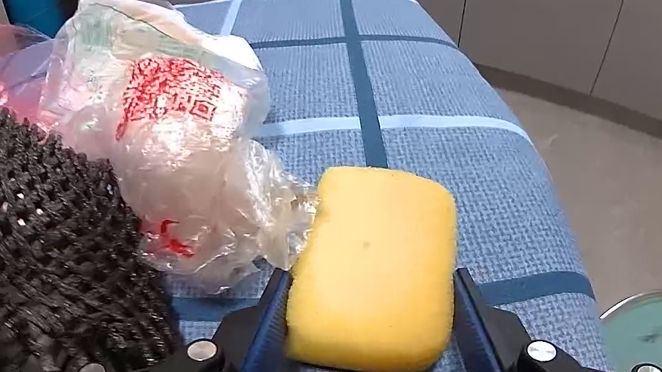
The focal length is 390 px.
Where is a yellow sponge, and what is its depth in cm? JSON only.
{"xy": [380, 259], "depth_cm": 11.7}
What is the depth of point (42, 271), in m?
0.077
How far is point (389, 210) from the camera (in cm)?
12.9
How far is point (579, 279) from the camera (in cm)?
14.2
